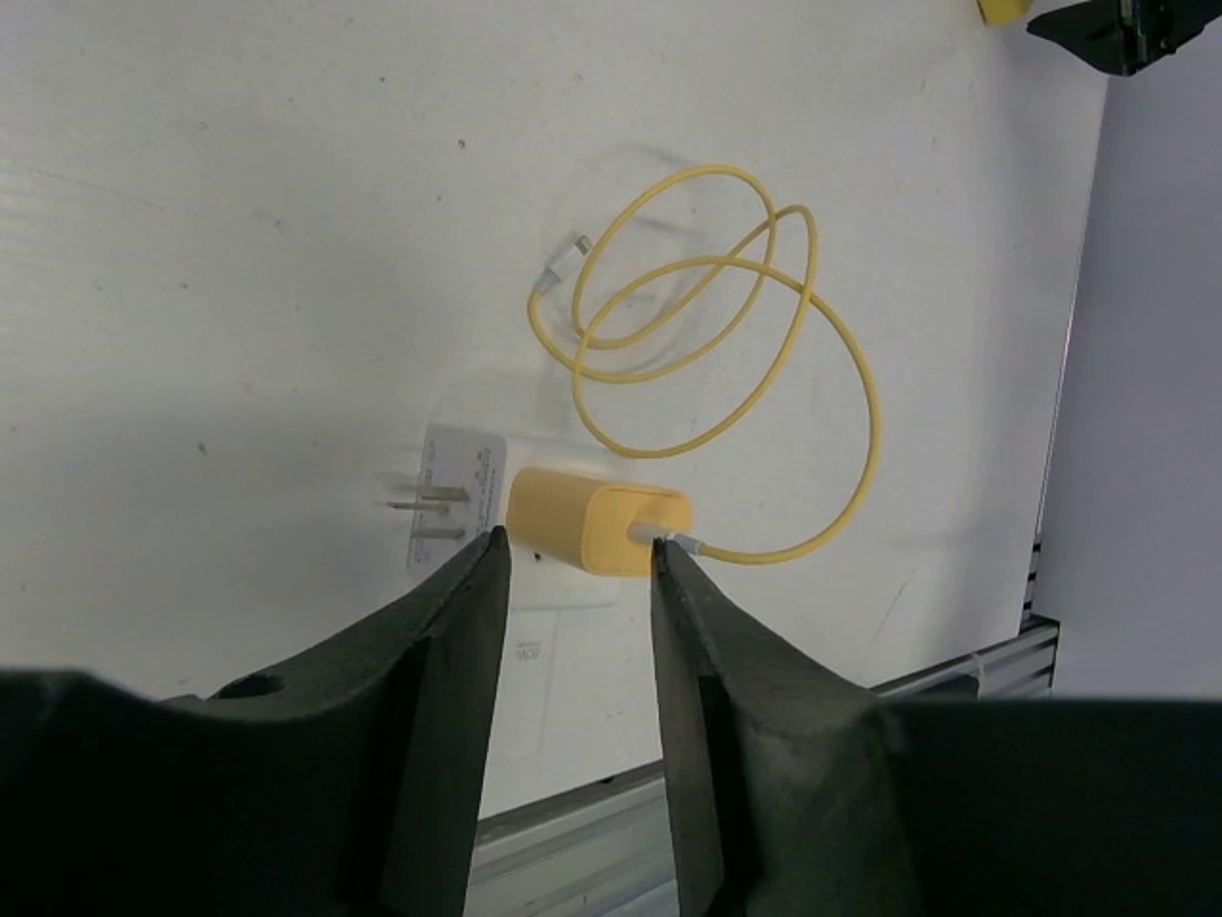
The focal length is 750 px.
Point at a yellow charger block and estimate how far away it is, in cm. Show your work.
Location: (569, 516)
Edges: (590, 571), (604, 482)
Size in the image = √((604 - 590)² + (571 - 482)²) = 90 px
Real size ≈ 2.6 cm
Depth = focal length × real size / size in the image = 750 × 2.6 / 90 = 21.7 cm
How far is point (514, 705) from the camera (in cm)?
33.4
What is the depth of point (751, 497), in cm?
41.6
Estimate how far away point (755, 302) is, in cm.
39.5
